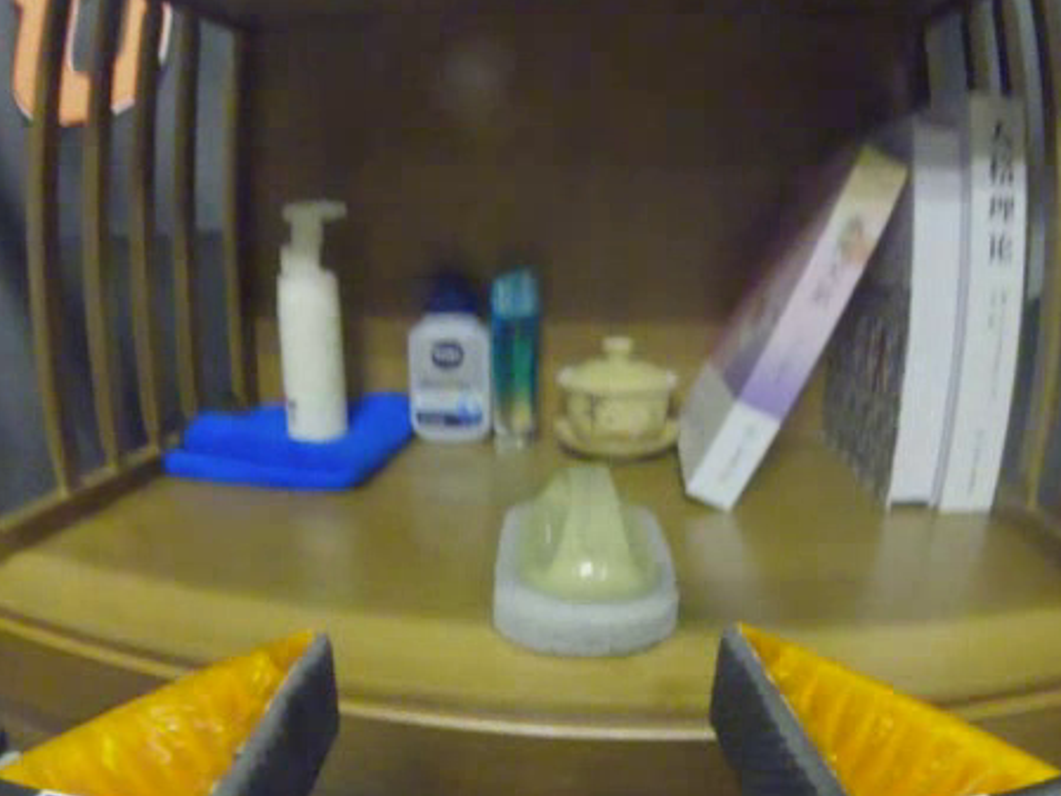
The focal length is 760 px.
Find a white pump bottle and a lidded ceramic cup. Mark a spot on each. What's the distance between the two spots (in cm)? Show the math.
White pump bottle: pixel (308, 324), depth ~ 51.1 cm
Lidded ceramic cup: pixel (617, 398), depth ~ 49.3 cm
Gap across the image ~ 21.8 cm
Depth gap = 51.1 - 49.3 = 1.8 cm
Distance = sqrt(gap across the image**2 + depth gap**2) = sqrt(21.8**2 + 1.8**2) = 21.9 cm
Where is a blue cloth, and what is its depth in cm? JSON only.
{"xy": [280, 459], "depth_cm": 45.6}
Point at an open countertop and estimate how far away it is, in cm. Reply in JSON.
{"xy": [327, 584], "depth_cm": 32.5}
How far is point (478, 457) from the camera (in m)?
0.520
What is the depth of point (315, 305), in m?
0.510
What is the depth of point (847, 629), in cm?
27.4
